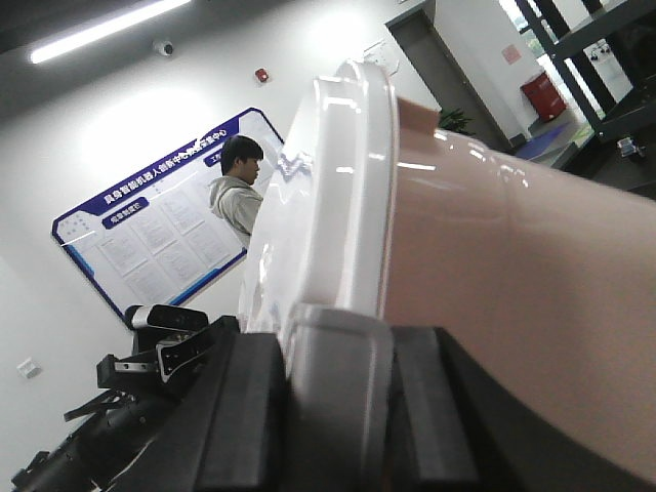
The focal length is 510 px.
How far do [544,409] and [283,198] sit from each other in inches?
4.00

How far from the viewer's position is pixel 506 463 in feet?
0.227

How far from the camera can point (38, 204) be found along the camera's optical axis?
3119 mm

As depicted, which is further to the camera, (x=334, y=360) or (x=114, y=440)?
(x=114, y=440)

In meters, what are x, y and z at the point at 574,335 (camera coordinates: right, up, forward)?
(0.072, -0.031, 0.149)

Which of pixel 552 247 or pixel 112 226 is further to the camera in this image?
pixel 112 226

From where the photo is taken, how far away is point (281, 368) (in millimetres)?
98

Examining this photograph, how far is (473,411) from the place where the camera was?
0.272 feet

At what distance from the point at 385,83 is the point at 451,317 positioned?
2.68 inches

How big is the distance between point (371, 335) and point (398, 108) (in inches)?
2.77

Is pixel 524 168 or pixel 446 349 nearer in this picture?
pixel 446 349

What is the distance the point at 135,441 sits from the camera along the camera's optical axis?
429mm

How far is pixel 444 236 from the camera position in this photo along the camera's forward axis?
0.143m

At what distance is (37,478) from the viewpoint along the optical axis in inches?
16.26

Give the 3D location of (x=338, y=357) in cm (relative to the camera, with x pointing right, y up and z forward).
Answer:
(0.2, -2.5, 9.7)

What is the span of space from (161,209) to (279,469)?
3508mm

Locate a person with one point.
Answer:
(238, 191)

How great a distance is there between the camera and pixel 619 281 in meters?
0.154
